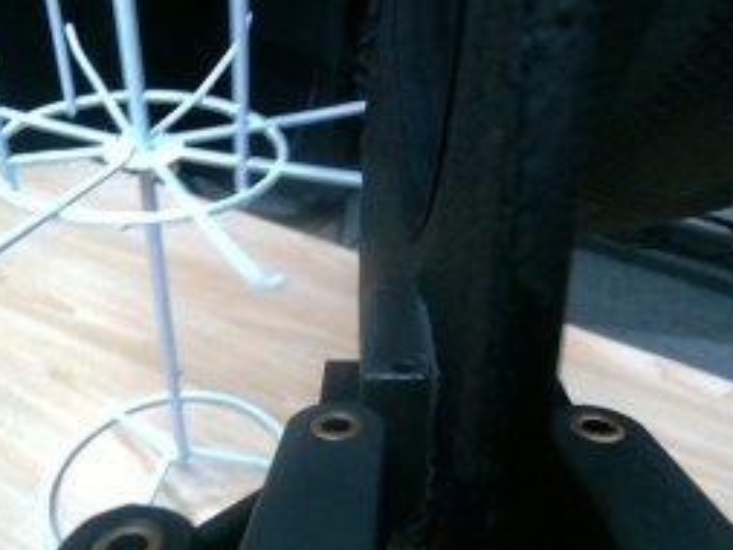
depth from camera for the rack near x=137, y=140 Roughly 8.8 inches.
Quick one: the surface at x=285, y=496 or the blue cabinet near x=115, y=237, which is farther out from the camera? This image doesn't seem to have a blue cabinet in it.
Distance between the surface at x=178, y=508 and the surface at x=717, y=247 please Roughly 79.8 inches.
